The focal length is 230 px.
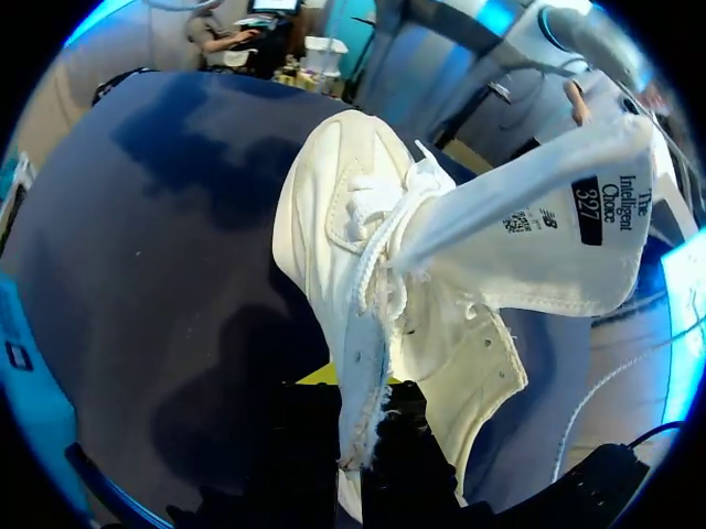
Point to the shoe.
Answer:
(353, 219)

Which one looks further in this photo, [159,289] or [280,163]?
[280,163]

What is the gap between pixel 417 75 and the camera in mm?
446

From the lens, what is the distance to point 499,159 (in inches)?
71.69

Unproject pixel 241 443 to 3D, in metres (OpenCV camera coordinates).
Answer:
(-0.104, 0.165, 0.157)

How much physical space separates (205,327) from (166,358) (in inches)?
2.31

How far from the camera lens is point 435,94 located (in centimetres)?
49.9

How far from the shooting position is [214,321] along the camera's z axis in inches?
7.57

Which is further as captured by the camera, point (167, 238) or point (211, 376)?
point (167, 238)

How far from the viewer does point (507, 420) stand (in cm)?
23.4

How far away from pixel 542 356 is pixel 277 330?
433 mm

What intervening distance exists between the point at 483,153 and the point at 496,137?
9.77 inches

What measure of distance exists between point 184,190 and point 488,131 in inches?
95.10

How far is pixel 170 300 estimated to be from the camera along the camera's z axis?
0.183 m

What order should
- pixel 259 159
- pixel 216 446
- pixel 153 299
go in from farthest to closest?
pixel 259 159
pixel 153 299
pixel 216 446

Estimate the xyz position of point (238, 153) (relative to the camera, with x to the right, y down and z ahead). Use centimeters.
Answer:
(-15.1, -15.7, 26.1)

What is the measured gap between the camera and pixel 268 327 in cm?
20.6

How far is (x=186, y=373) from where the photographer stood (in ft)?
0.547
